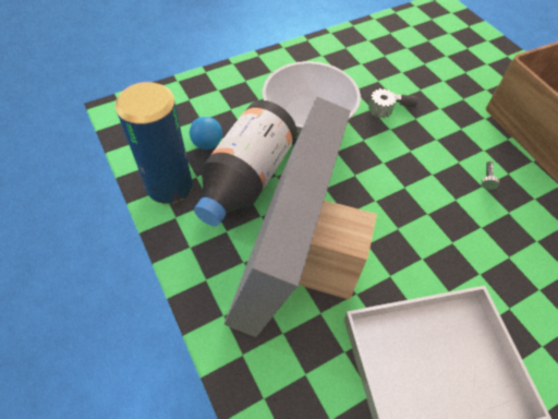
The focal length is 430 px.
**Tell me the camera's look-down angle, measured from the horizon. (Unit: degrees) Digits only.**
56

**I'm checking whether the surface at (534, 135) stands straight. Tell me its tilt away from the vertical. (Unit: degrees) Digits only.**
0

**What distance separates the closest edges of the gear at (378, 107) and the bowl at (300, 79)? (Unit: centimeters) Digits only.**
3

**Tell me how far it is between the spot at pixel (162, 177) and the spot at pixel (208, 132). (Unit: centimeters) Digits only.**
9

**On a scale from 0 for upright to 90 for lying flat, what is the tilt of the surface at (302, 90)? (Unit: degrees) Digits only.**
42

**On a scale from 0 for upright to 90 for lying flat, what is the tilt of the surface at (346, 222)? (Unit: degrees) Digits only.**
90

